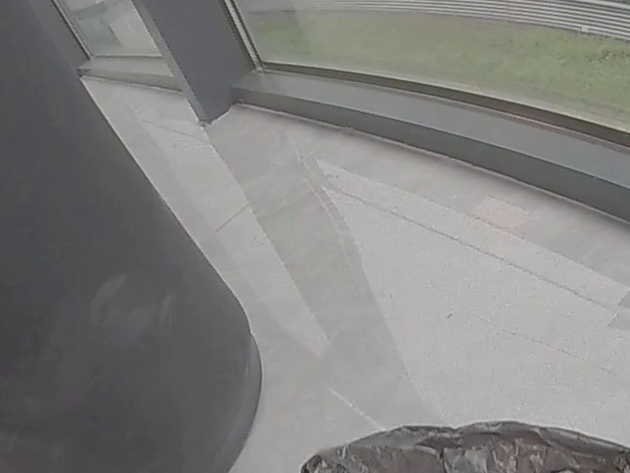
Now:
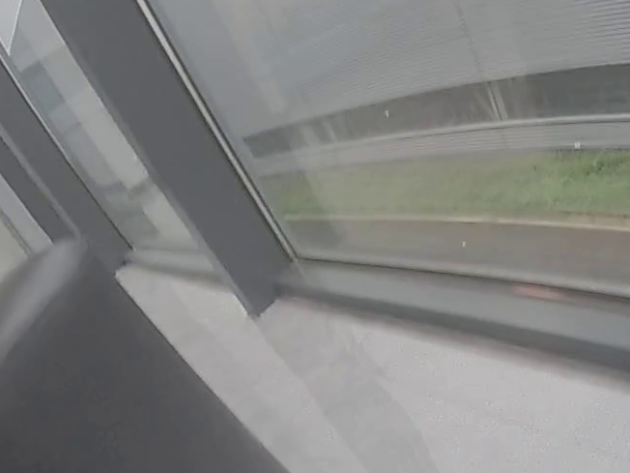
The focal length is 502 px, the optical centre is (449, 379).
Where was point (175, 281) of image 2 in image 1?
[130, 89]
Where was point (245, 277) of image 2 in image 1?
[203, 82]
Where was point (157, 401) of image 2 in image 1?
[44, 125]
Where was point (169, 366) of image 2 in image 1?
[68, 93]
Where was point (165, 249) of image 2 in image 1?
[125, 57]
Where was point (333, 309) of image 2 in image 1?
[291, 118]
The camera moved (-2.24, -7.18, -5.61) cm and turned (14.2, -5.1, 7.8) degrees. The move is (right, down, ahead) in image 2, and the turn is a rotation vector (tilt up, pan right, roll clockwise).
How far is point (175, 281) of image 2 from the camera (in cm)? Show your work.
Match in image 1: (130, 89)
Lens distortion: too large to triangulate
Depth by eye: about 152.5 cm
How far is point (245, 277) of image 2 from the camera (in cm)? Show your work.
Match in image 1: (203, 82)
Lens distortion: too large to triangulate
Depth by eye: about 103.8 cm
